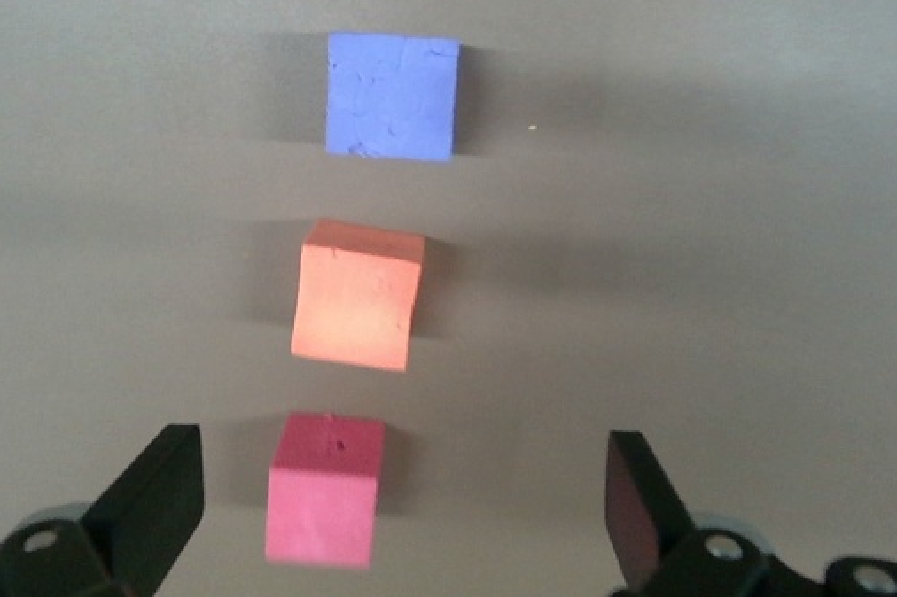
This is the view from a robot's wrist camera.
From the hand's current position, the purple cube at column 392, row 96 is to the left.
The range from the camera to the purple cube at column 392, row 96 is 33.3 centimetres.
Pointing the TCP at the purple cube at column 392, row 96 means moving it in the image up.
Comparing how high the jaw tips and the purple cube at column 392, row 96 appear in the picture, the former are lower.
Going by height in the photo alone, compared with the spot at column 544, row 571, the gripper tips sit higher.
